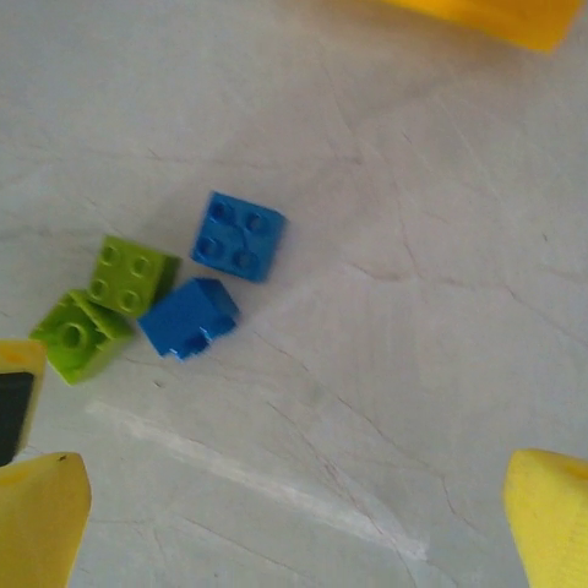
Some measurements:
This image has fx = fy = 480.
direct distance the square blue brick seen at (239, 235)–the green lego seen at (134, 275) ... 5.0 cm
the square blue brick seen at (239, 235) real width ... 3.3 cm
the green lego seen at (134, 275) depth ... 21.0 cm
